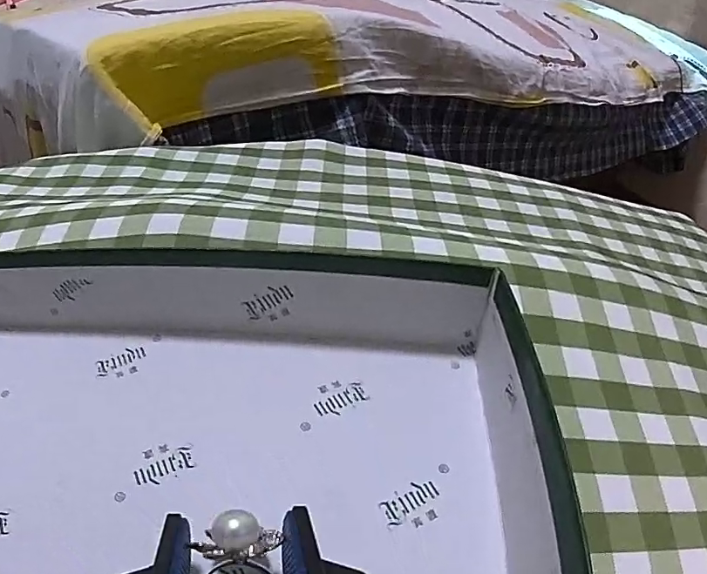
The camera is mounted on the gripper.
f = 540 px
Operator: I wonder if the surface at 613,341 is further away from the camera than the surface at 298,490.
Robot: yes
Operator: i need the depth for the surface at 415,15
I need it in centimetres. Number only.
Robot: 60.2
Operator: how far is it the surface at 541,489 to the surface at 298,490
I need it in centimetres. Number only.
Robot: 6.6
